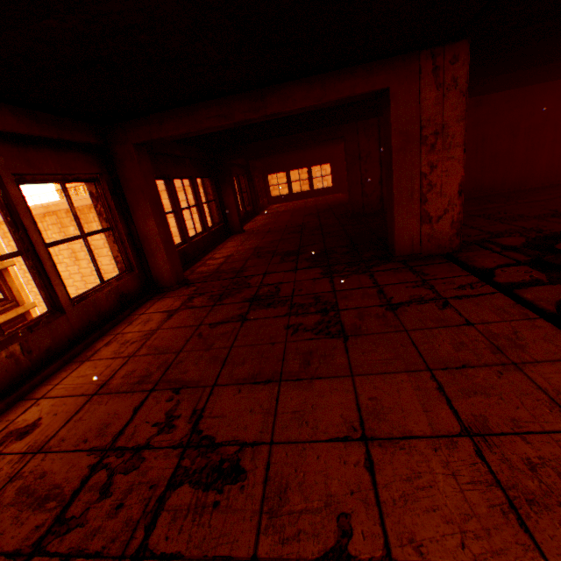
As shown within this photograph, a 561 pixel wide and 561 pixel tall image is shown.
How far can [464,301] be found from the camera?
288cm

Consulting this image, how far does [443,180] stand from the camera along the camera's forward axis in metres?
3.93

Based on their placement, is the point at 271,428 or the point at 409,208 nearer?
the point at 271,428

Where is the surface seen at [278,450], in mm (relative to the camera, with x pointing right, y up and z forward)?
(-13, -1001, 1647)

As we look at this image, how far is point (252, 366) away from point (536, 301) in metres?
2.71

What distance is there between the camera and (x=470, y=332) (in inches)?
93.7

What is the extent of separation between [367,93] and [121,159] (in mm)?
3660

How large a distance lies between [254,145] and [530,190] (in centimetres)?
803

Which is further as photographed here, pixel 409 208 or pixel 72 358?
pixel 409 208

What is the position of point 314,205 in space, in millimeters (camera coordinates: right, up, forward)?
(1695, 3764, 14086)

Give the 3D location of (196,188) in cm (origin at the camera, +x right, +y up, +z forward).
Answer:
(-226, 247, 756)

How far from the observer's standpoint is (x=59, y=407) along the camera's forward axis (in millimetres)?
2389

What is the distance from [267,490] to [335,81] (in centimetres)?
435

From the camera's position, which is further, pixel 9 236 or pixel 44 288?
pixel 9 236

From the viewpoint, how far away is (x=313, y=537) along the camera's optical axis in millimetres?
1225

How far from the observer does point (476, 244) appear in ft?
14.5

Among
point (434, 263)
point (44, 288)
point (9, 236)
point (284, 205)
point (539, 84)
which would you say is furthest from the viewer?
point (9, 236)

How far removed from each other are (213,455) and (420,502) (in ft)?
3.68

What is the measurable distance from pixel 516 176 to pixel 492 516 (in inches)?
397

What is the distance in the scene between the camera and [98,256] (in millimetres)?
43906

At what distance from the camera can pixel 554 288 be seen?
2.79m

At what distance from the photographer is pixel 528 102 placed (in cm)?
755

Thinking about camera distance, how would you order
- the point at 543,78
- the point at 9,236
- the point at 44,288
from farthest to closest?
the point at 9,236, the point at 543,78, the point at 44,288
